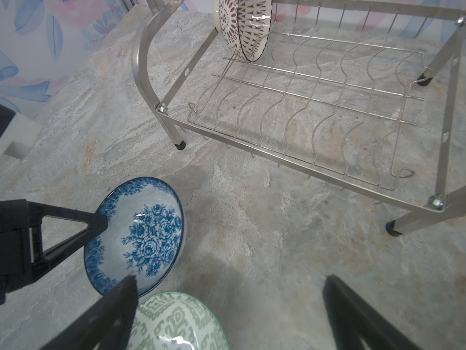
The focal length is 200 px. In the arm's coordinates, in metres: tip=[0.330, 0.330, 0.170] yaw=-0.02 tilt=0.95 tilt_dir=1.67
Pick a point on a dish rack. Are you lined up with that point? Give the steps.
Dish rack: pixel (305, 97)
Spot straight below the gripper: (254, 285)
Gap right in the image ≈ 0.094 m
Gap up in the image ≈ 0.258 m
Image right, in the arm's axes = (cos(yaw), sin(yaw)) = (cos(-0.02), sin(-0.02)) = (1.000, -0.020)
Image up, in the arm's axes = (-sin(yaw), cos(yaw)) = (0.020, 1.000)
Move = gap right × image right + gap up × image up = 0.094 × (1.000, -0.020) + 0.258 × (0.020, 1.000) = (0.099, 0.256) m
New position = tip + move = (0.330, 0.330) + (0.099, 0.256) = (0.429, 0.586) m
Length of the move = √(0.099² + 0.256²) = 0.274 m
Lined up (within 0.02 m)? 0.274 ≥ 0.02, so no
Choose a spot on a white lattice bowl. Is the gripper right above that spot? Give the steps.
White lattice bowl: pixel (174, 322)
Spot straight below the gripper: (254, 285)
Gap right in the image ≈ -0.087 m
Gap up in the image ≈ -0.036 m
Image right, in the arm's axes = (cos(yaw), sin(yaw)) = (cos(-0.02), sin(-0.02)) = (1.000, -0.020)
Image up, in the arm's axes = (-sin(yaw), cos(yaw)) = (0.020, 1.000)
Move = gap right × image right + gap up × image up = -0.087 × (1.000, -0.020) + (-0.036) × (0.020, 1.000) = (-0.088, -0.034) m
New position = tip + move = (0.330, 0.330) + (-0.088, -0.034) = (0.242, 0.296) m
Length of the move = √((-0.088)² + (-0.034)²) = 0.094 m
Lined up (within 0.02 m)? 0.094 ≥ 0.02, so no
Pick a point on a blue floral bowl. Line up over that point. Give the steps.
Blue floral bowl: pixel (139, 244)
Spot straight below the gripper: (254, 285)
Gap right in the image ≈ -0.132 m
Gap up in the image ≈ 0.038 m
Image right, in the arm's axes = (cos(yaw), sin(yaw)) = (cos(-0.02), sin(-0.02)) = (1.000, -0.020)
Image up, in the arm's axes = (-sin(yaw), cos(yaw)) = (0.020, 1.000)
Move = gap right × image right + gap up × image up = -0.132 × (1.000, -0.020) + 0.038 × (0.020, 1.000) = (-0.131, 0.041) m
New position = tip + move = (0.330, 0.330) + (-0.131, 0.041) = (0.199, 0.371) m
Length of the move = √((-0.131)² + 0.041²) = 0.137 m
Lined up before the move (within 0.02 m)? 0.137 ≥ 0.02, so no
